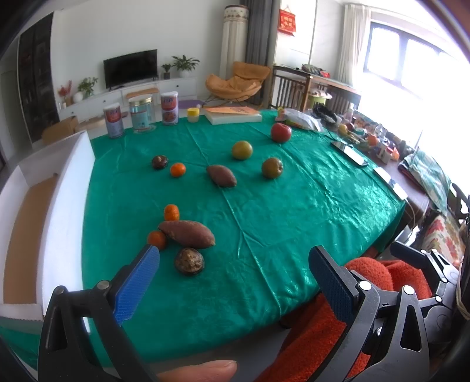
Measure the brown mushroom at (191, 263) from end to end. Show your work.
Physical size ≈ 4.1 cm
Edge pixels: (177, 254), (202, 270)
Apparent size = √((202 − 177)² + (270 − 254)²) = 30 px
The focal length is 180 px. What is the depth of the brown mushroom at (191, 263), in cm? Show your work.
Depth = focal length × physical size / apparent size = 180 × 4.1 / 30 = 24.6 cm
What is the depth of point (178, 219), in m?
0.294
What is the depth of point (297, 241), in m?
0.296
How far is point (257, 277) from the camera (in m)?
0.245
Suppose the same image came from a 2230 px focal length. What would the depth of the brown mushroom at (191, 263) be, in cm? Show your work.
Depth = focal length × physical size / apparent size = 2230 × 4.1 / 30 = 304.8 cm
